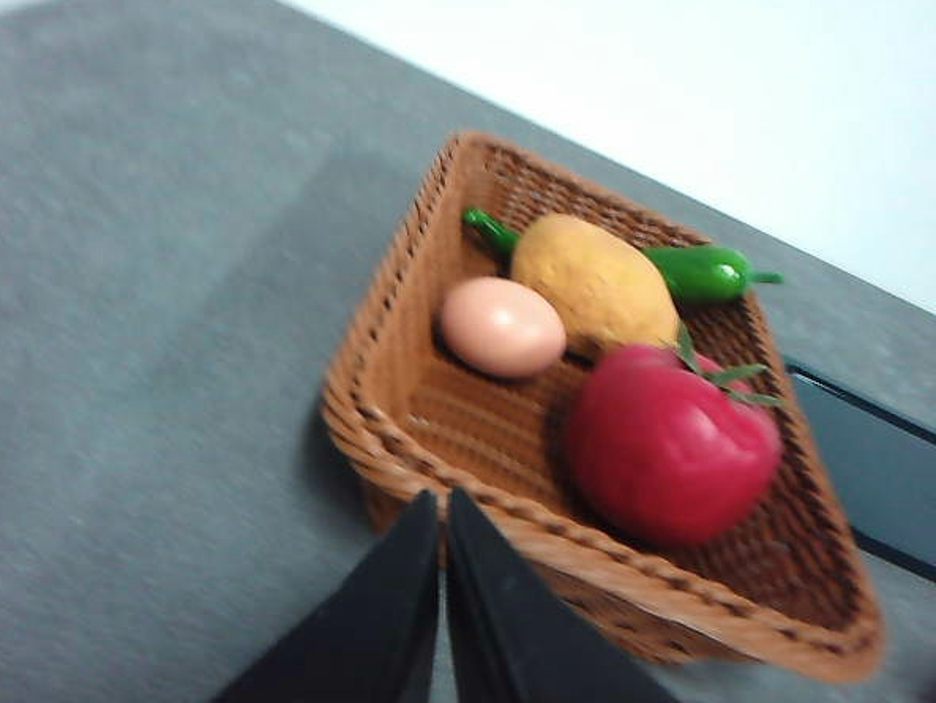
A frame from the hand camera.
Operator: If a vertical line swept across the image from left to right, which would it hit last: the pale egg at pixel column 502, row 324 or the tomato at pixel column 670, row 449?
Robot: the tomato
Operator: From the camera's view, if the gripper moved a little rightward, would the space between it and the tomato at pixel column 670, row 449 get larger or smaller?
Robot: smaller
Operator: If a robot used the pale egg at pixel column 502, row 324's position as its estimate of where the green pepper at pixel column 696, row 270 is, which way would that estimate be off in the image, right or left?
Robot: left
